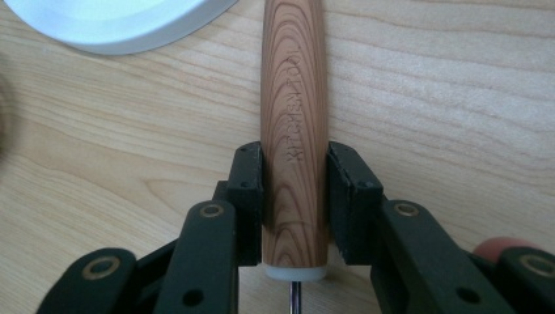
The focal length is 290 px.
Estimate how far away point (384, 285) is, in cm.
7.0
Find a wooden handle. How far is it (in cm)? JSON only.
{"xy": [293, 126], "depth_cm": 8.7}
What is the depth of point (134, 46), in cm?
13.2
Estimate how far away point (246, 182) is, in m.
0.076
